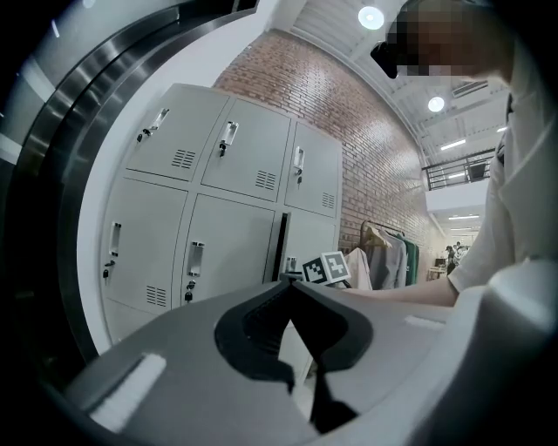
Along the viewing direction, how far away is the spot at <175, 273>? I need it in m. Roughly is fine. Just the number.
0.31
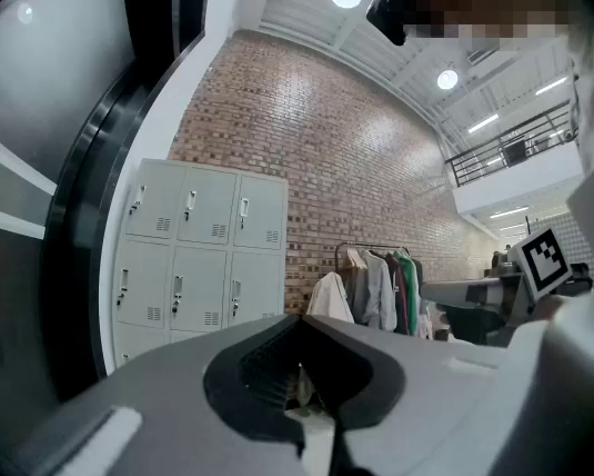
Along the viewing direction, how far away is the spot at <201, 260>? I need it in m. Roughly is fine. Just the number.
0.73
